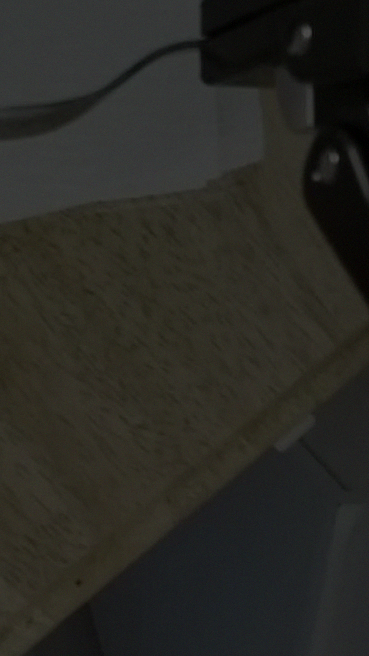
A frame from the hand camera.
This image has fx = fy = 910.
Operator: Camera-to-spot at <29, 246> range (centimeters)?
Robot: 26.0 centimeters
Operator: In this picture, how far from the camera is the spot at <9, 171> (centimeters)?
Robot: 24.5 centimeters
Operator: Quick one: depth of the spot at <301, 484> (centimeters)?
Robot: 48.9 centimeters
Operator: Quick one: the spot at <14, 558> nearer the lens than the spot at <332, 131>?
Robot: nope
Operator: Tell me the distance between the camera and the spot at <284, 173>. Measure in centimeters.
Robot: 27.4 centimeters
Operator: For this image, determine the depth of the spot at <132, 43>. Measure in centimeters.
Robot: 24.1 centimeters
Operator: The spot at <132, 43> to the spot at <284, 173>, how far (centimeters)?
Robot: 6.4 centimeters
